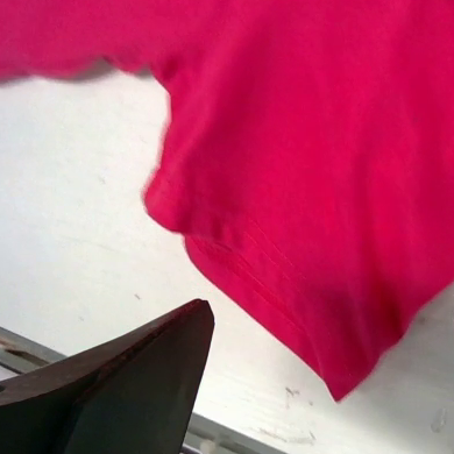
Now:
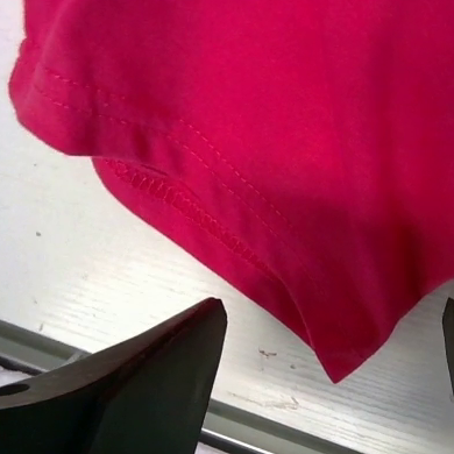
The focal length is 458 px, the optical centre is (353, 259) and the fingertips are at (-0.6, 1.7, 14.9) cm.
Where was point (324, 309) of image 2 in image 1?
[331, 344]
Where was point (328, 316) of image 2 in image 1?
[333, 349]
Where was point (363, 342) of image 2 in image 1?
[356, 366]
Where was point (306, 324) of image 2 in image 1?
[318, 357]
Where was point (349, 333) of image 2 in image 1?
[346, 359]
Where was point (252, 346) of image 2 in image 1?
[280, 384]
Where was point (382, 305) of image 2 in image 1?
[368, 335]
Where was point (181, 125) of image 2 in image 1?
[243, 217]
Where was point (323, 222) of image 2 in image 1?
[329, 282]
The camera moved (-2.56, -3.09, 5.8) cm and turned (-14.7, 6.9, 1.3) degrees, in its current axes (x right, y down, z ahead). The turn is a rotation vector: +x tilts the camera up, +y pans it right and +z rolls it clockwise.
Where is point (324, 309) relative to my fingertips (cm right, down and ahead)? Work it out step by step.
Match in image 1: (331, 344)
Lens distortion: small
Corrected for the turn = (331, 344) rotated by (14.7, -6.9, -1.3) degrees = (276, 227)
Disparity in y = 227 - 309 = -82 px
Pixels from centre = 227 - 259 = -32 px
Depth = (focal length * move down - pixels from centre * move ahead) / disparity = (458 * (-3.09) - (-32) * 5.8) / (-82) = (-1415.22 - (-185.6)) / (-82) = -1229.62 / (-82) = 15.0 cm
Right of the camera = (x - centre x) * depth / focal length = (324 - 353) * 15.0 / 458 = -0.9 cm
Down from the camera = (y - centre y) * depth / focal length = (309 - 259) * 15.0 / 458 = 1.6 cm
From the fingertips = (right, down, depth) - fingertips = (-0.9, 1.6, 15.0) - (-0.6, 1.7, 14.9) = (-0.3, -0.1, 0.1) cm
Between the fingers? yes
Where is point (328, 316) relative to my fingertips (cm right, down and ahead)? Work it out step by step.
Match in image 1: (333, 349)
Lens distortion: small
Corrected for the turn = (333, 349) rotated by (14.7, -6.9, -1.3) degrees = (278, 232)
Disparity in y = 232 - 316 = -84 px
Pixels from centre = 232 - 259 = -27 px
Depth = (focal length * move down - pixels from centre * move ahead) / disparity = (458 * (-3.09) - (-27) * 5.8) / (-84) = (-1415.22 - (-156.6)) / (-84) = -1258.62 / (-84) = 15.0 cm
Right of the camera = (x - centre x) * depth / focal length = (328 - 353) * 15.0 / 458 = -0.8 cm
Down from the camera = (y - centre y) * depth / focal length = (316 - 259) * 15.0 / 458 = 1.9 cm
From the fingertips = (right, down, depth) - fingertips = (-0.8, 1.9, 15.0) - (-0.6, 1.7, 14.9) = (-0.2, 0.2, 0.1) cm
Between the fingers? yes
